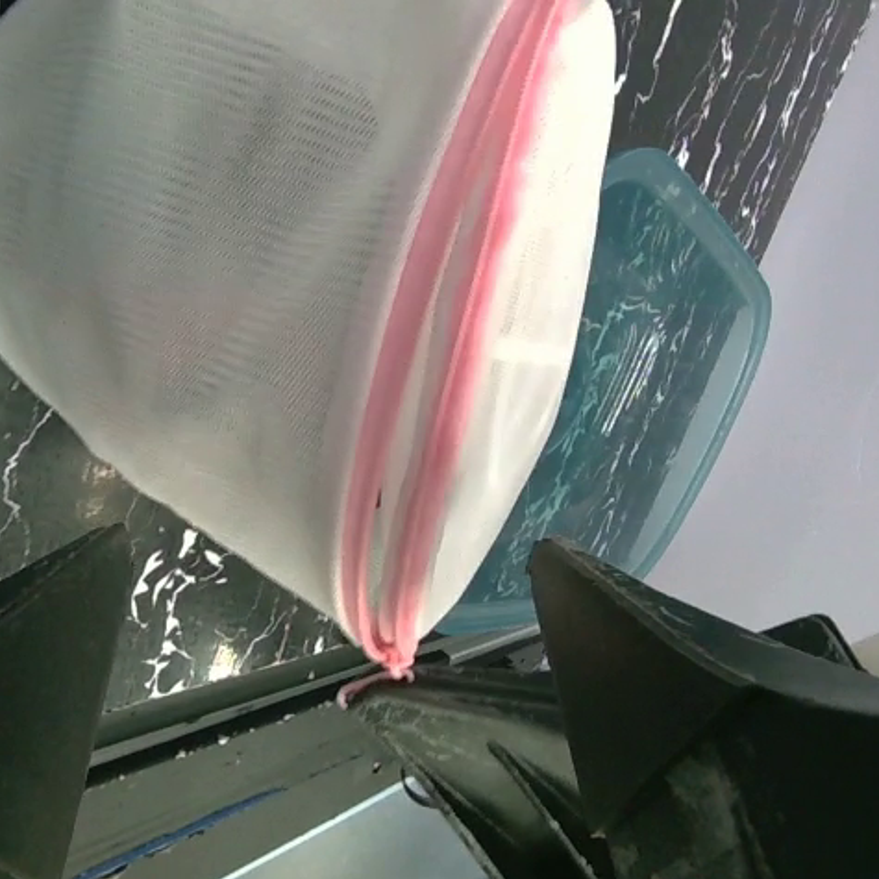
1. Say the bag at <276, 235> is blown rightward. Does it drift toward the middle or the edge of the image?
the middle
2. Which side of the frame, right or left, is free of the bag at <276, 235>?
right
